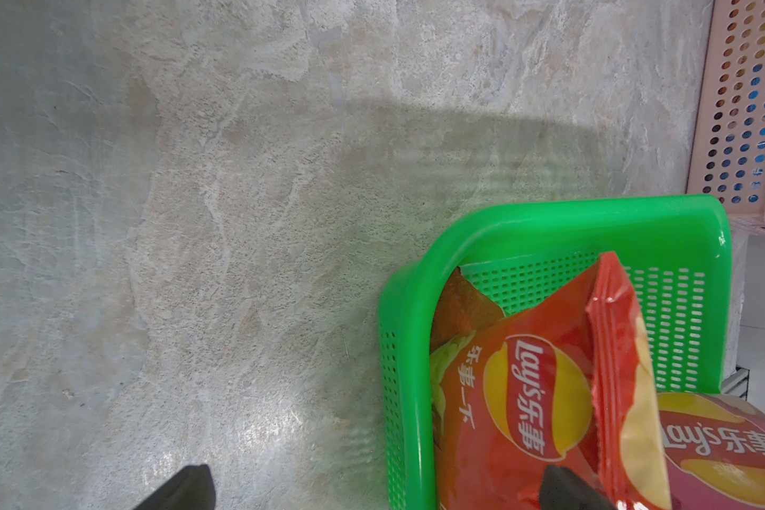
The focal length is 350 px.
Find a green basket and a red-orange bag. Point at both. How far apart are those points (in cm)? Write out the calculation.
Green basket: pixel (665, 247), depth ≈ 35.7 cm
Red-orange bag: pixel (542, 384), depth ≈ 12.8 cm
Gap across the image ≈ 24.0 cm
Depth gap = 35.7 - 12.8 = 22.9 cm
Distance = √(gap across the image² + depth gap²) = √(24.0² + 22.9²) = 33.2 cm
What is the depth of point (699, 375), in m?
0.364
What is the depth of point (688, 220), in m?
0.321
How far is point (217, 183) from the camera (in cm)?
20.4
